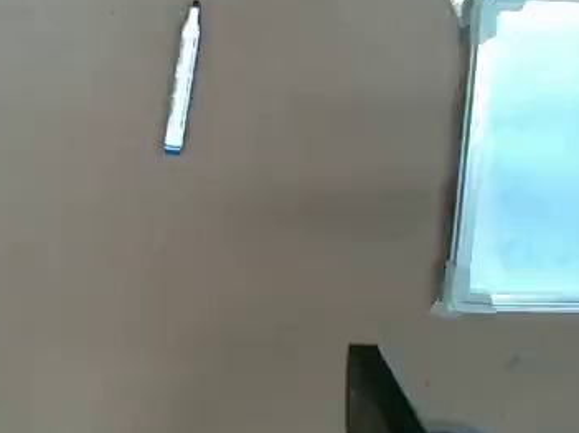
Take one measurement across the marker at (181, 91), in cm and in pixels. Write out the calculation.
Real size ≈ 13.6 cm
Edge pixels: (171, 154), (196, 1)
Size in the image = √((196 - 171)² + (154 - 1)²) = 155 px
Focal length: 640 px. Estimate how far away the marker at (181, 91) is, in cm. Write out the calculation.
Distance = focal length × real size / size in the image = 640 × 13.6 / 155 = 56.2 cm
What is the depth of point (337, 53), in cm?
57.1
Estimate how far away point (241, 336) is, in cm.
60.9
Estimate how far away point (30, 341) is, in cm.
60.6
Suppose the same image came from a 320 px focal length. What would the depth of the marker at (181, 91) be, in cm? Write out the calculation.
Distance = focal length × real size / size in the image = 320 × 13.6 / 155 = 28.1 cm
